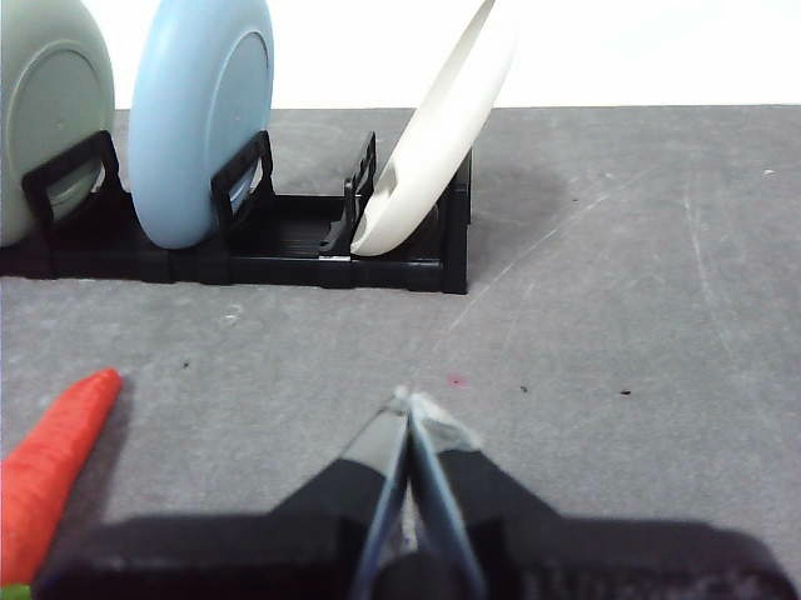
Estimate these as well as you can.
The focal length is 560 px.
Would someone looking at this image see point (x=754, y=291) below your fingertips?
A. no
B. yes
A
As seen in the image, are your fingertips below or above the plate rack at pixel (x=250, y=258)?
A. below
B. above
A
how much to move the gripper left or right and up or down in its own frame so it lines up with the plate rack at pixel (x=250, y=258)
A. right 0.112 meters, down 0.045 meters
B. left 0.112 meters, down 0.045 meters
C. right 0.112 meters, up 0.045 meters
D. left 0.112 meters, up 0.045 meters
B
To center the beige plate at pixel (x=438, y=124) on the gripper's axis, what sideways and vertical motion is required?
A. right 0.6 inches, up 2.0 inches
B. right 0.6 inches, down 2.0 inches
A
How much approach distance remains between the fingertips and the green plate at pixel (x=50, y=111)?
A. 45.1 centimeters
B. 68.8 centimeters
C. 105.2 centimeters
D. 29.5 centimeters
D
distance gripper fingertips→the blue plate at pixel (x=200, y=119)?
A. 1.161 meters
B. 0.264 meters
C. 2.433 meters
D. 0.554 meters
B
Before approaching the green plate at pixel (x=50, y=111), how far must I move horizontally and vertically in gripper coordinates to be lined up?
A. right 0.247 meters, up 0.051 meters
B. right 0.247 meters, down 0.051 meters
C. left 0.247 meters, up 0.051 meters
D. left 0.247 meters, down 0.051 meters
C
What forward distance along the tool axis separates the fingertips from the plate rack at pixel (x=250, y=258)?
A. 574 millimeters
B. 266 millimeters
B
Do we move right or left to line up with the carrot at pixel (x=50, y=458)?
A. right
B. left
B
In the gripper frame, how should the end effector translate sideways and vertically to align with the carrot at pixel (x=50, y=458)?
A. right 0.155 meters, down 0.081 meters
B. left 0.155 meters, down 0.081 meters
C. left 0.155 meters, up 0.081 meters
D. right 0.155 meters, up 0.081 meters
B
